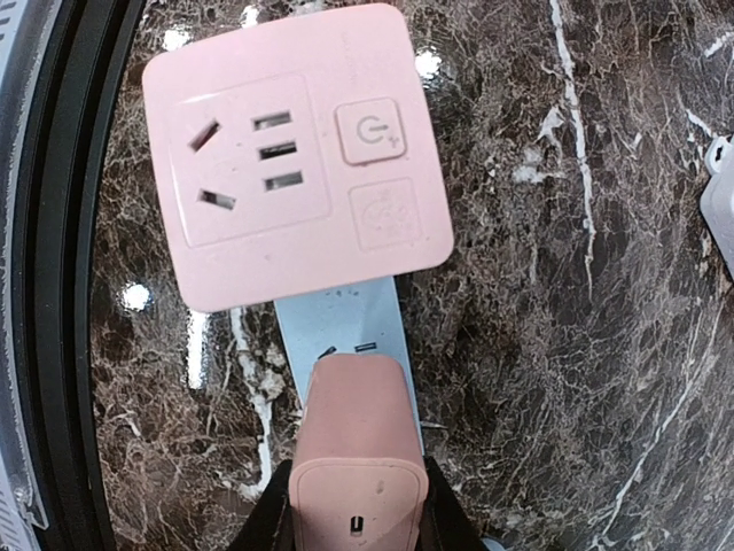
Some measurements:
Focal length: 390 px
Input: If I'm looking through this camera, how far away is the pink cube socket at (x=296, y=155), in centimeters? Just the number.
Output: 7.5
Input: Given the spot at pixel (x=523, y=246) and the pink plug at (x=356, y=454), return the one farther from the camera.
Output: spot at pixel (x=523, y=246)
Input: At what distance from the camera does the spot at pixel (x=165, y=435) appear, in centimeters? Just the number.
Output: 17.4
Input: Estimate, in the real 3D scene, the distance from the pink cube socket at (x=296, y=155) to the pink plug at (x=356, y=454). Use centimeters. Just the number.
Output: 5.8
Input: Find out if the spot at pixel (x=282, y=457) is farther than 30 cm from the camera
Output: No.
